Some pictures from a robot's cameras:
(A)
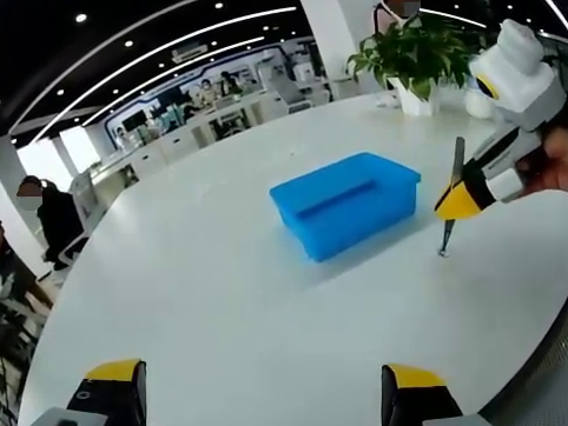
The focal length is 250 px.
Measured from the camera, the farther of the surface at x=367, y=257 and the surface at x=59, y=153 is the surface at x=59, y=153.
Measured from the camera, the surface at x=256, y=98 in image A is 103.5 in away.
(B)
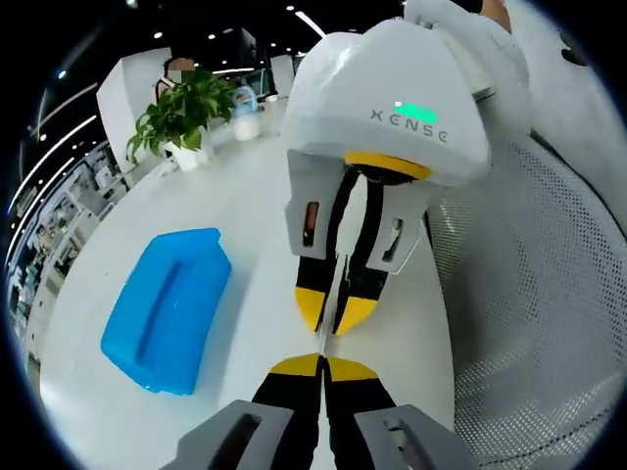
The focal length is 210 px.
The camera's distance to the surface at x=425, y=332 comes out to 6.0 in.
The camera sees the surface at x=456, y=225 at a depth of 8.6 in.
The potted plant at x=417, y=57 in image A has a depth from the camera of 19.7 in.
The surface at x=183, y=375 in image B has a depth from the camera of 4.8 in.
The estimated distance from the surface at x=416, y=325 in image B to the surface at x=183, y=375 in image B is 8.1 in.
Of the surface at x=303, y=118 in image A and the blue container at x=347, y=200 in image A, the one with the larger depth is the surface at x=303, y=118 in image A.
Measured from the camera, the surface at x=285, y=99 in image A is 89.4 in away.
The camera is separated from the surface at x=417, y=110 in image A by 25.9 in.
